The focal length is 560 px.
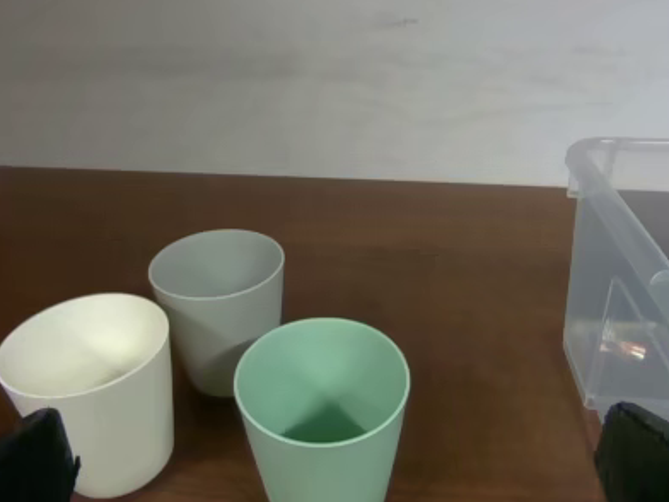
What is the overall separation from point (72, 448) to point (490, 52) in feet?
1.642

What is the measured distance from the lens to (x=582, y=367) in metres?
0.334

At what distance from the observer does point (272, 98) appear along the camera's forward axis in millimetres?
609

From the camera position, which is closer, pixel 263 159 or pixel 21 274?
pixel 21 274

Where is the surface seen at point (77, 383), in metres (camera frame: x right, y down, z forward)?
(-0.138, 0.071, 0.300)

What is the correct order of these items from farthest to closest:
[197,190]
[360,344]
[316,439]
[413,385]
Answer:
[197,190] > [413,385] > [316,439] > [360,344]

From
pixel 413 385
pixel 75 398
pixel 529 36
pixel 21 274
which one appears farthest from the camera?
pixel 529 36

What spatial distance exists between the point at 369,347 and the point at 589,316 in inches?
5.51

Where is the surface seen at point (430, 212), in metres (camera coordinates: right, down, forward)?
(0.098, -0.039, 0.560)

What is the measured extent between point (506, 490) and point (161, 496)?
0.577 feet

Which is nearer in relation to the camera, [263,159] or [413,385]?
[413,385]

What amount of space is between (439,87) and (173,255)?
0.362 m

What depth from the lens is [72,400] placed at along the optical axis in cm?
23.6

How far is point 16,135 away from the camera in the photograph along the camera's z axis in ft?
2.239

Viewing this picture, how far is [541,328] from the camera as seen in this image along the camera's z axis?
0.394 meters

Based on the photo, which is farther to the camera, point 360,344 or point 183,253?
point 183,253

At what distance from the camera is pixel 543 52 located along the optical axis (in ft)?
1.787

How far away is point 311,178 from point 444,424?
383 millimetres

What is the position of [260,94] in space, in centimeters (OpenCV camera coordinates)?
(-8.2, -17.3, 61.0)

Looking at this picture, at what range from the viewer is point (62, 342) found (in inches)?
11.43

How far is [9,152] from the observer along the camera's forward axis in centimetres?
69.6

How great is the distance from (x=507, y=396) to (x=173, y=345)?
220 millimetres

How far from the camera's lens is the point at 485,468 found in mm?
294
